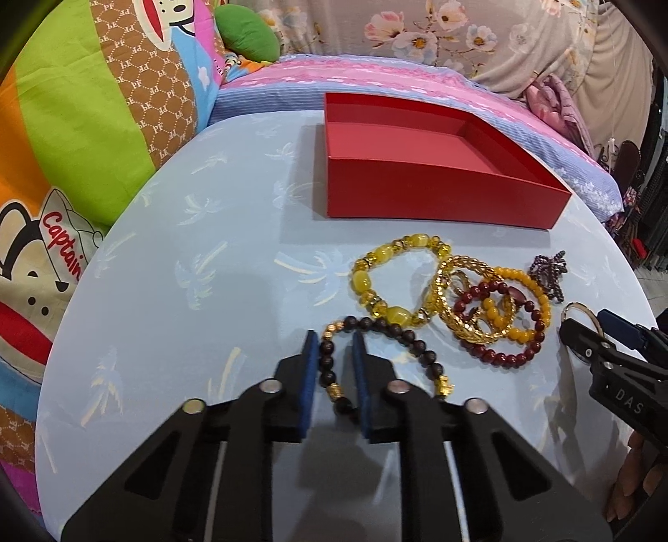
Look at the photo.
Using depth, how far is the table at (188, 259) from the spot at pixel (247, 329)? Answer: roughly 74 millimetres
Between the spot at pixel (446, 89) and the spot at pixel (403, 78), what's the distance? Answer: roughly 136 millimetres
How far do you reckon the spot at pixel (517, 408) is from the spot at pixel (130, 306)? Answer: roughly 245 millimetres
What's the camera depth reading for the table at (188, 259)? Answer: roughly 159 millimetres
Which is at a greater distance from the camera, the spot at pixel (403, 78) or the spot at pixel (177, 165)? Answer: the spot at pixel (403, 78)
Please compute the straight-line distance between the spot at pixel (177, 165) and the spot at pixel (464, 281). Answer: roughly 324 millimetres
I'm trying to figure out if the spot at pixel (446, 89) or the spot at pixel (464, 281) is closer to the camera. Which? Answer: the spot at pixel (464, 281)
